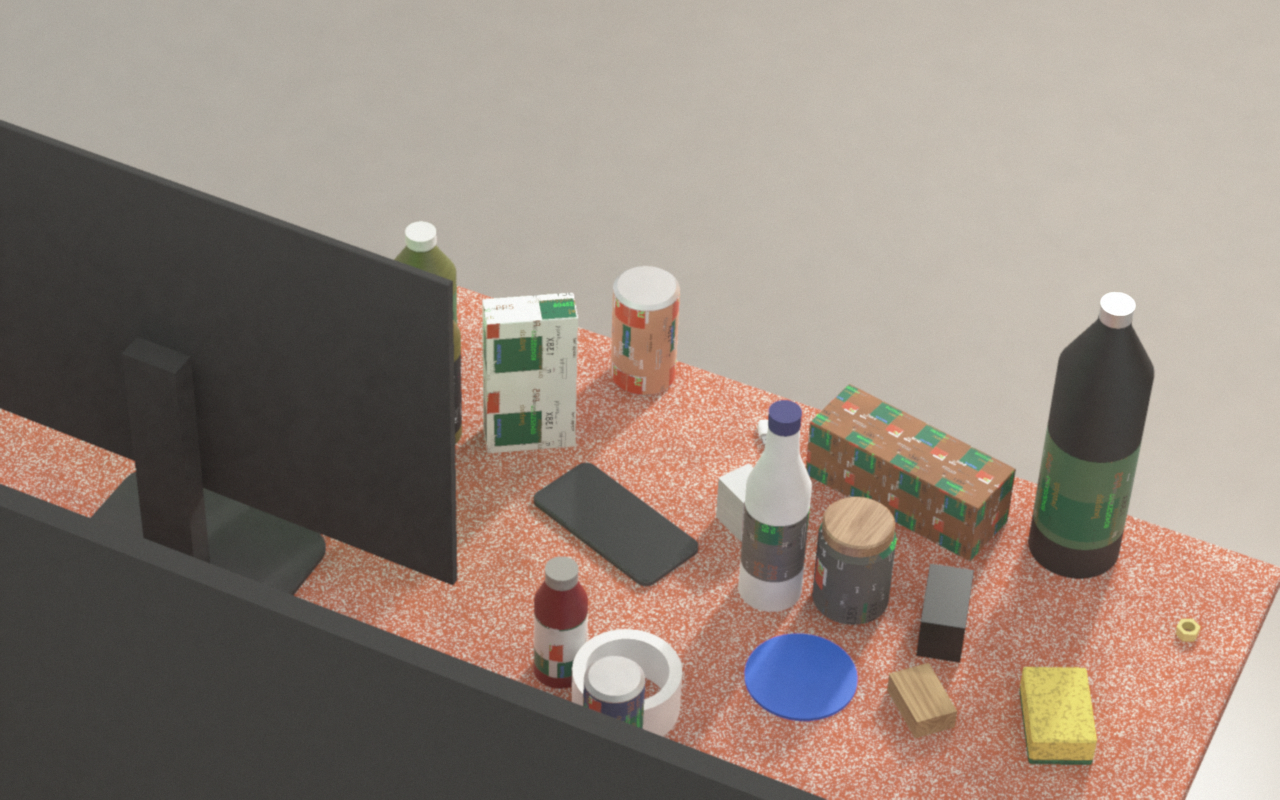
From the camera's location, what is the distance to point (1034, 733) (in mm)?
2738

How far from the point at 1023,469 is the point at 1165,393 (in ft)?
0.81

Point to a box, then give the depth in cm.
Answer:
(910, 471), 291.9 cm

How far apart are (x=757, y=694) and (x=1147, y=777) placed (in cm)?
35.7

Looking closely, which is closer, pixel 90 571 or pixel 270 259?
pixel 90 571

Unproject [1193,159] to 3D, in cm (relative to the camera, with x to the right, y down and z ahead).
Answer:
(79.0, -34.3, 438.4)

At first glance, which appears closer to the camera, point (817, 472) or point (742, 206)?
point (817, 472)

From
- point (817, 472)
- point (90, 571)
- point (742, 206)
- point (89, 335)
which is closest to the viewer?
point (90, 571)

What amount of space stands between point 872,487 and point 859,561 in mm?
168

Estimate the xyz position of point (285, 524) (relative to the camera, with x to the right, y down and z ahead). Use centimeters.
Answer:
(-33.8, 11.9, 293.1)

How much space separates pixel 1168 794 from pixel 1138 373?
37.7cm

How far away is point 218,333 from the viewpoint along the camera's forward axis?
104.95 inches

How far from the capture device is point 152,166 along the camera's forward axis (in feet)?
14.12

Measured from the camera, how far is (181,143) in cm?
434.2

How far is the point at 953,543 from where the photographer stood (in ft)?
9.63

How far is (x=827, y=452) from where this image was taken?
297.5 cm

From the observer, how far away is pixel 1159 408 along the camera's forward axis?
4005 mm

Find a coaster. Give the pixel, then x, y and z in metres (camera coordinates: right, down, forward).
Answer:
[800,677], at (0.147, 0.254, 2.818)

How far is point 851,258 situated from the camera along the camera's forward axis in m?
4.21
